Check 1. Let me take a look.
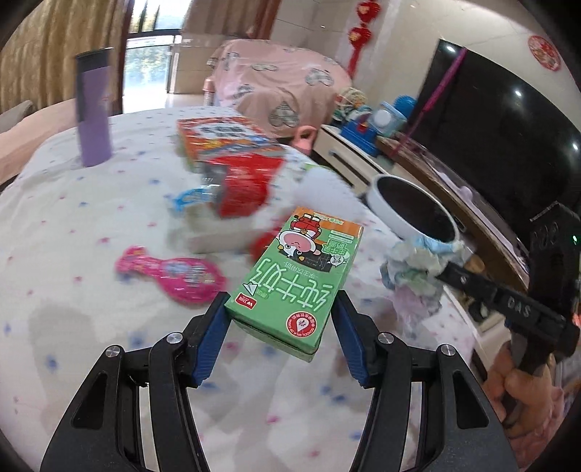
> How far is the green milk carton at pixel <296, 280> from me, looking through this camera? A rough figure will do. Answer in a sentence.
From the lens, the green milk carton at pixel <296, 280> is about 10 centimetres away.
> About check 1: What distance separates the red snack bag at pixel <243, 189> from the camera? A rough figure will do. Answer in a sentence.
In camera coordinates, the red snack bag at pixel <243, 189> has a depth of 18 centimetres.
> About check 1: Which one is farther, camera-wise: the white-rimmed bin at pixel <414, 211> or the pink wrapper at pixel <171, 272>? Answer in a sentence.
Of the white-rimmed bin at pixel <414, 211> and the pink wrapper at pixel <171, 272>, the more remote from the camera is the white-rimmed bin.
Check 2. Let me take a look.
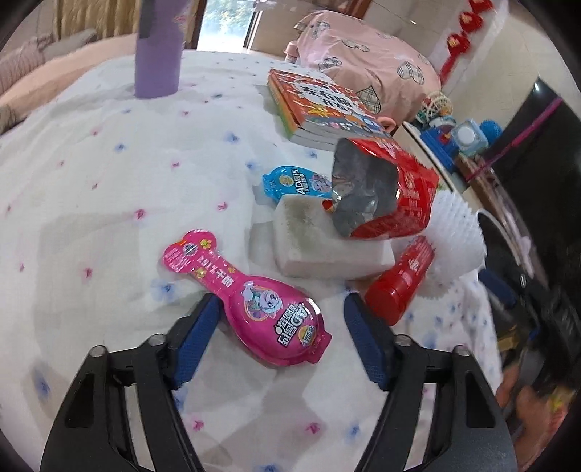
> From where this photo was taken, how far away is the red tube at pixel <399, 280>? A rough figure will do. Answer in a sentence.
The distance from the camera to the red tube at pixel <399, 280> is 13 centimetres.
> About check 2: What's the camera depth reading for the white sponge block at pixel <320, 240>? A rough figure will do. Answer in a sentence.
Along the camera's viewing axis, the white sponge block at pixel <320, 240> is 13 centimetres out.
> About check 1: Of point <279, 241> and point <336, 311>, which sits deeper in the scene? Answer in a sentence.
Between point <279, 241> and point <336, 311>, the greater distance from the camera belongs to point <279, 241>.
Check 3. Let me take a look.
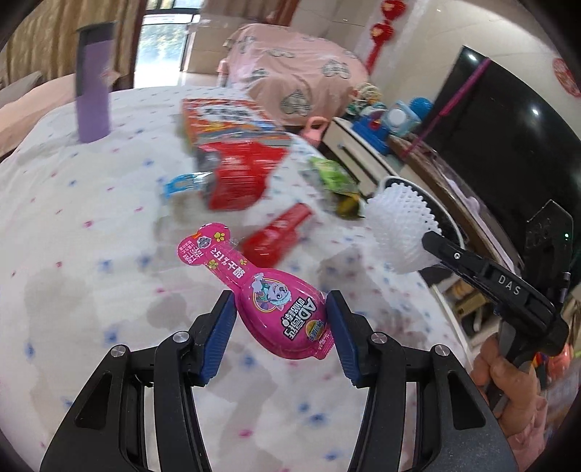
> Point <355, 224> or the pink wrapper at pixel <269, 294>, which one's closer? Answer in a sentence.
Out of the pink wrapper at pixel <269, 294> and point <355, 224>, closest to the camera is the pink wrapper at pixel <269, 294>.
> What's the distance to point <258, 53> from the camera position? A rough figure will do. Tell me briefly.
The camera is separated from point <258, 53> by 120 centimetres.
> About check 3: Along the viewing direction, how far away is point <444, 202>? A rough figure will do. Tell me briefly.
Measured from the camera, point <444, 202> is 78 centimetres away.
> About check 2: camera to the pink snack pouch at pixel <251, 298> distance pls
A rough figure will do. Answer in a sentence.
The pink snack pouch at pixel <251, 298> appears at a camera distance of 11 centimetres.
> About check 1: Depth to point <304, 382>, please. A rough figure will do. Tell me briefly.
The depth of point <304, 382> is 15 centimetres.
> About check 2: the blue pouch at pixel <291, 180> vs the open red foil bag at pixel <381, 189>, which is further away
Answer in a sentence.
Between the open red foil bag at pixel <381, 189> and the blue pouch at pixel <291, 180>, the one that lies farther from the camera is the blue pouch.
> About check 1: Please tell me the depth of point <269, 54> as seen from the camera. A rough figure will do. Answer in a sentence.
From where the picture was taken, point <269, 54> is about 140 centimetres away.
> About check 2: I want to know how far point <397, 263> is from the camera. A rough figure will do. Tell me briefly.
Point <397, 263> lies at roughly 15 centimetres from the camera.
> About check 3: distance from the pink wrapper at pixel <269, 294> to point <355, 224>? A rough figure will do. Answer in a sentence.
The 3D distance between the pink wrapper at pixel <269, 294> and point <355, 224> comes to 21 centimetres.
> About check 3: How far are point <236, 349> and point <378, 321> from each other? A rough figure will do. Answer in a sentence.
Point <378, 321> lies at a distance from point <236, 349> of about 14 centimetres.
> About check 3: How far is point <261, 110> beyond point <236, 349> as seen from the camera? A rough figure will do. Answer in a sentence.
Relative to the camera, point <261, 110> is deeper than point <236, 349> by 24 centimetres.
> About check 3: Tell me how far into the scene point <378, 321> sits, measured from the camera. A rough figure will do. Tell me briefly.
The distance from the camera to point <378, 321> is 20 centimetres.
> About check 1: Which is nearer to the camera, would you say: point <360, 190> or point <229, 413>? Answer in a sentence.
Between point <229, 413> and point <360, 190>, the nearer to the camera turns out to be point <229, 413>.
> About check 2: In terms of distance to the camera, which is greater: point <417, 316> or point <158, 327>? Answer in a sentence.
Of point <417, 316> and point <158, 327>, the one farther from the camera is point <417, 316>.
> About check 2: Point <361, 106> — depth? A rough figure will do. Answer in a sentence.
From where the picture was taken, point <361, 106> is about 30 centimetres away.
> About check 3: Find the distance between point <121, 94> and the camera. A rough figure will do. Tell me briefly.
Point <121, 94> lies at roughly 35 centimetres from the camera.
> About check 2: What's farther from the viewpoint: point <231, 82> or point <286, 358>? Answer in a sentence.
Given point <231, 82> and point <286, 358>, the farther one from the lens is point <231, 82>.
